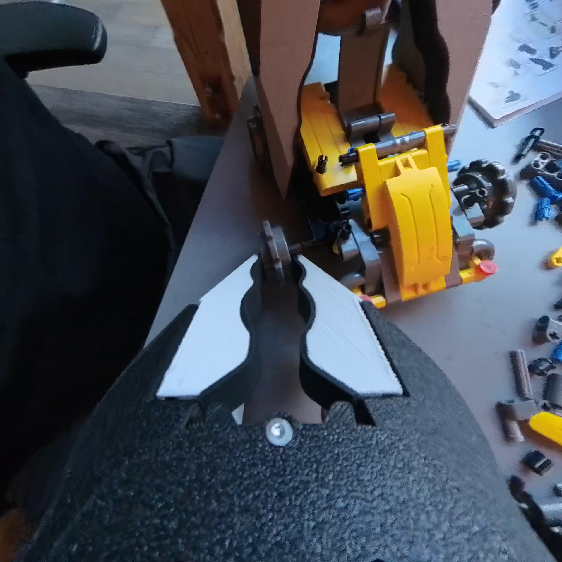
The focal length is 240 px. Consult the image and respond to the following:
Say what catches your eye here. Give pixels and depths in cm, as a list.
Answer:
- grey wheel (273, 254): 12.3 cm

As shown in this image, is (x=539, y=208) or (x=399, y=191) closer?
(x=399, y=191)

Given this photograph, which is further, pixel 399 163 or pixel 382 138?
pixel 382 138

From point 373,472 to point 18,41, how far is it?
0.486 metres

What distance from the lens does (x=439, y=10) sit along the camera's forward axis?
0.334ft

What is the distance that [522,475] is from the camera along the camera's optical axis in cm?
12.0

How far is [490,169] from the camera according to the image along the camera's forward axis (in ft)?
0.408

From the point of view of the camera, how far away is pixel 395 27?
0.201m

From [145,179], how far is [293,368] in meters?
0.260

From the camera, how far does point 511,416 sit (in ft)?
0.400

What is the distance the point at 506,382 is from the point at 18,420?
317mm

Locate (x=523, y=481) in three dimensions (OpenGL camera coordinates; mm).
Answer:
(122, -101, -119)

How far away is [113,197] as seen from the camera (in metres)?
0.219

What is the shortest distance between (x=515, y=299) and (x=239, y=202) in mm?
187

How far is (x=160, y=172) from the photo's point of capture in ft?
0.895

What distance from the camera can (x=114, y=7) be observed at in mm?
1325

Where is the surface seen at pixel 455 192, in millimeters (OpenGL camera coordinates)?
(91, 46, -123)

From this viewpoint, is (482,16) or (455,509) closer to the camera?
(455,509)
